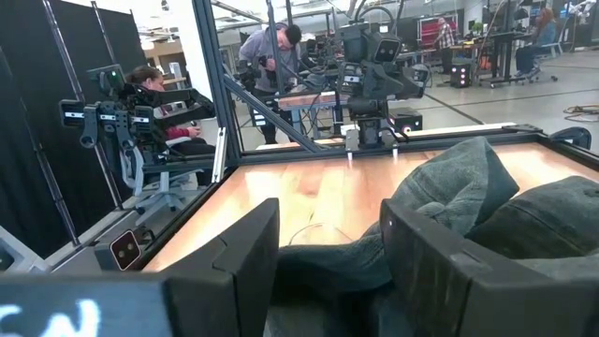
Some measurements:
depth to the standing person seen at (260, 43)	2.14 m.
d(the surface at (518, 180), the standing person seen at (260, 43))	1.96 m.
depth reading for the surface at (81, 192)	2.40 m.
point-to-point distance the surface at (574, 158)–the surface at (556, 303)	0.70 m.
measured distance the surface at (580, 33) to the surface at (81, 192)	6.44 m.
